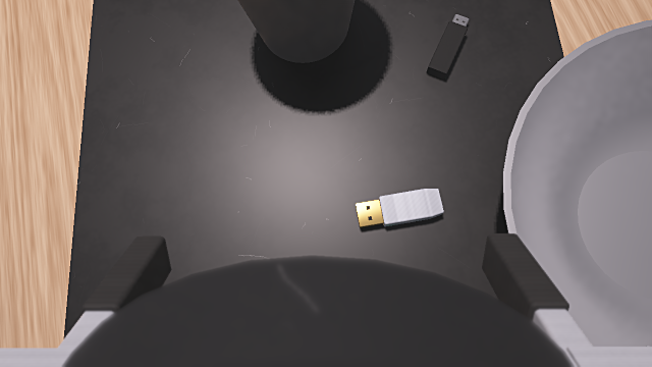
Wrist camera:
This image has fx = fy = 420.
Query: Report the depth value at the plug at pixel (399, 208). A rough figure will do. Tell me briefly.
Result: 20 cm, roughly.
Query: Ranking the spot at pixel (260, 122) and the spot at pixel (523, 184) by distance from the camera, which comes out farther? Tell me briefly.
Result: Looks like the spot at pixel (260, 122).
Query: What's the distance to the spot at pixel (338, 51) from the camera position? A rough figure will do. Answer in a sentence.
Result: It's about 24 cm away.
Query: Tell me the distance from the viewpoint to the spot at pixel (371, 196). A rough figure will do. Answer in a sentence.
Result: I'd estimate 21 cm.
